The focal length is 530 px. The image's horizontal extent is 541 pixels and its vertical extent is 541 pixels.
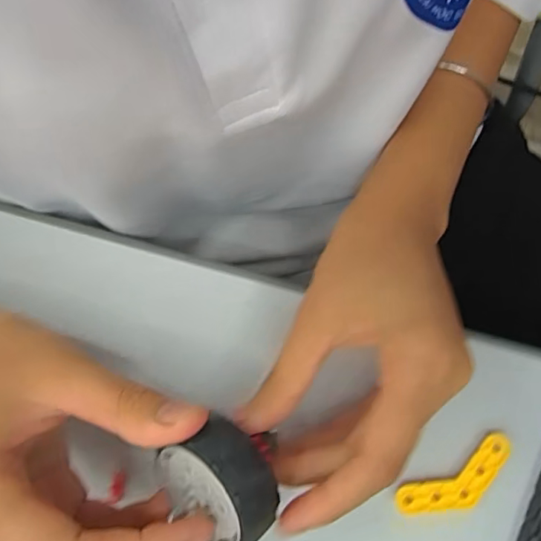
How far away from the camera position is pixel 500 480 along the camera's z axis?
23.0 centimetres

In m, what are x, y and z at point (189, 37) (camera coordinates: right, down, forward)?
(-0.028, -0.085, 0.196)

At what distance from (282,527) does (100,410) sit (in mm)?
79

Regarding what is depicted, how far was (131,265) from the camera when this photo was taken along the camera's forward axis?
29.5cm

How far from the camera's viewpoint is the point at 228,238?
0.38 metres

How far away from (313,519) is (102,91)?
0.557 ft

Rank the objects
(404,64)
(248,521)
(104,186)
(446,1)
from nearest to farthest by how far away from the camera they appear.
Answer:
(248,521) → (446,1) → (404,64) → (104,186)

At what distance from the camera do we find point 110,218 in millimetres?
296

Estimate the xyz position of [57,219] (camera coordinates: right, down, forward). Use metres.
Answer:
(-0.114, -0.028, 0.305)

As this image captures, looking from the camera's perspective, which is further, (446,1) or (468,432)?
(468,432)

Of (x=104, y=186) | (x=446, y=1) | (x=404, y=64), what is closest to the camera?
(x=446, y=1)

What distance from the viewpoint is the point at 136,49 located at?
187 millimetres

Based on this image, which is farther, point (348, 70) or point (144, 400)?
point (348, 70)

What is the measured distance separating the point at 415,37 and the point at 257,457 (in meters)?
0.18

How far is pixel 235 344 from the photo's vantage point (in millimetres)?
269

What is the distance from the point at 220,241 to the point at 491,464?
0.753ft

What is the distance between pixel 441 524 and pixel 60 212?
24.9 centimetres

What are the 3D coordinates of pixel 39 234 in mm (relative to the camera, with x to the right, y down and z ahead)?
(-122, -19, 299)

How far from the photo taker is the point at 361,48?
0.705 feet

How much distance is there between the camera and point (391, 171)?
241 mm

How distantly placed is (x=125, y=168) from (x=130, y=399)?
0.338 feet

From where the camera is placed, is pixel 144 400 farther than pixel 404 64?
No

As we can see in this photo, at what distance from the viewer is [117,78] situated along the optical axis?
192mm
